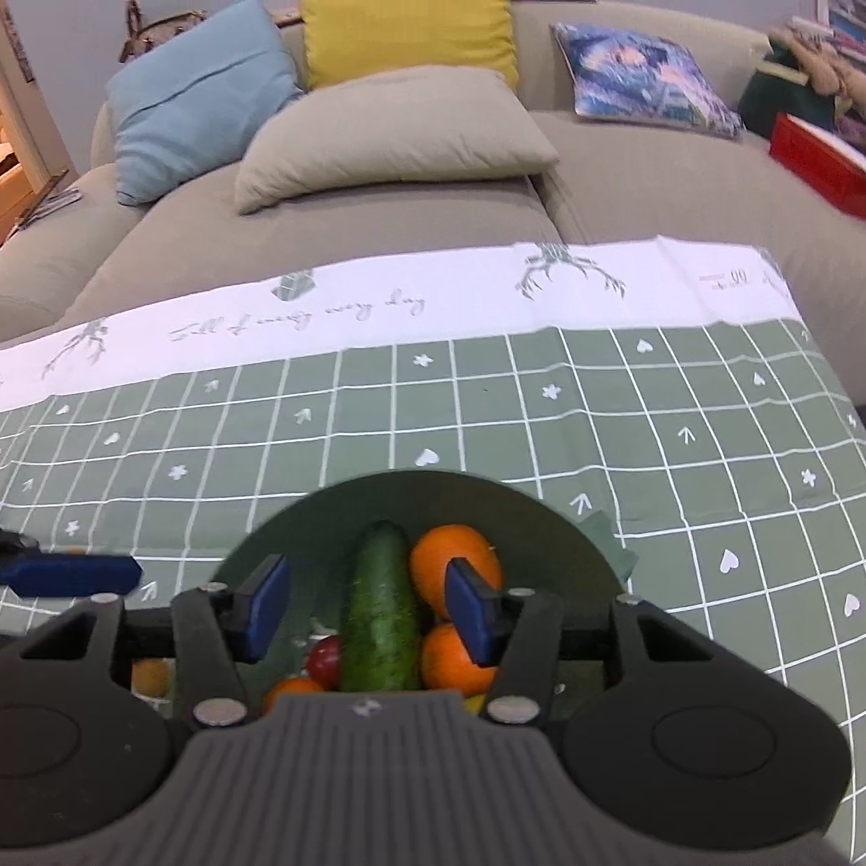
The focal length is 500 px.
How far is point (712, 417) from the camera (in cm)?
30.3
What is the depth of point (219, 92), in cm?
77.6
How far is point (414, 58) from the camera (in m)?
0.735
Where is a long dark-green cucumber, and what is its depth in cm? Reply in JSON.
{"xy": [382, 612], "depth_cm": 21.6}
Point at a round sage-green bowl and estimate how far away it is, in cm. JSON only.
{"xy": [543, 516], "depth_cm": 20.8}
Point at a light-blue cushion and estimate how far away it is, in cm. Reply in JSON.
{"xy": [195, 92], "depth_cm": 77.9}
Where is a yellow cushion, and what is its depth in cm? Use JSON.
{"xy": [410, 40], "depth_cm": 71.9}
